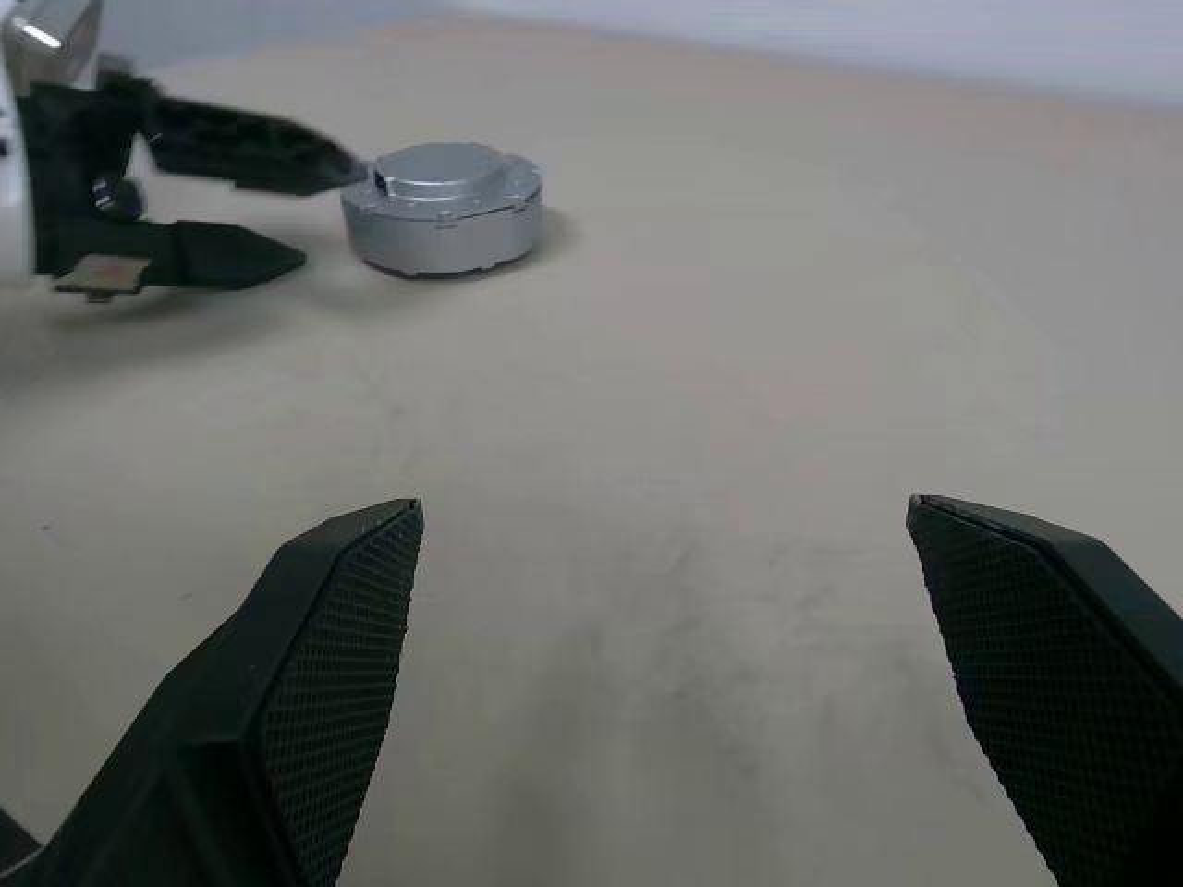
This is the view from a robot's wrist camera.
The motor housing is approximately 87 millimeters in width.
